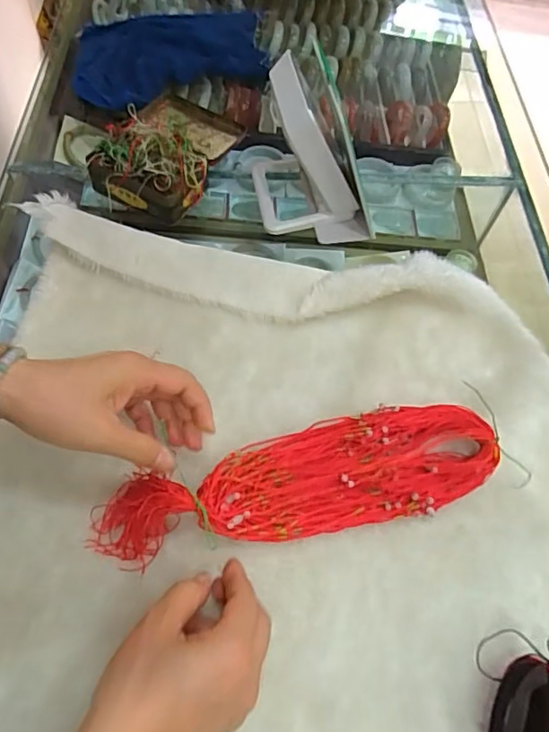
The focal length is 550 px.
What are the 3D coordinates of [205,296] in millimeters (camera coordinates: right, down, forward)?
(-63, -64, 489)

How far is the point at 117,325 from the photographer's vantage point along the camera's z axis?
48.1 centimetres

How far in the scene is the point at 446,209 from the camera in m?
0.731

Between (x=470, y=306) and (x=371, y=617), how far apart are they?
0.265 meters

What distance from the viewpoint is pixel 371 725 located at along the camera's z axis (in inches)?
14.19

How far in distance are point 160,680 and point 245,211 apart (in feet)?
1.755

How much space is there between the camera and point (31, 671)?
359 mm

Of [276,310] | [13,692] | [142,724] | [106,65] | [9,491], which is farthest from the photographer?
[106,65]

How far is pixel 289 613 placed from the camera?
15.06 inches

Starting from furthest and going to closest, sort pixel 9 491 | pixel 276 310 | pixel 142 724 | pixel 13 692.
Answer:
1. pixel 276 310
2. pixel 9 491
3. pixel 13 692
4. pixel 142 724

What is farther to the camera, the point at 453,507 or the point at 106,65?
the point at 106,65

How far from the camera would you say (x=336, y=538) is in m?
0.409

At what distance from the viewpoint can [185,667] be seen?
0.970 ft

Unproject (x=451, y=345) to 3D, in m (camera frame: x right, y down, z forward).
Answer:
(0.150, -0.020, 0.485)

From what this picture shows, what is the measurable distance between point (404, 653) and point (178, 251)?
0.361 metres

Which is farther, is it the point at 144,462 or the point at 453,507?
the point at 453,507

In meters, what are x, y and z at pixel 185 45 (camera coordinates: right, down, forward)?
(-0.111, -0.399, 0.643)

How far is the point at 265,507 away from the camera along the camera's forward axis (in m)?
0.401

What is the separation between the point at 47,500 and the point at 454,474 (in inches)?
11.67

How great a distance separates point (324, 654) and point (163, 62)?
0.635 meters

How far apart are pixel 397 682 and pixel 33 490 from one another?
0.280 m

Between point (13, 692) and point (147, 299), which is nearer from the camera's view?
point (13, 692)

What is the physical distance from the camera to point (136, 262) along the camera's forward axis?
49.4cm
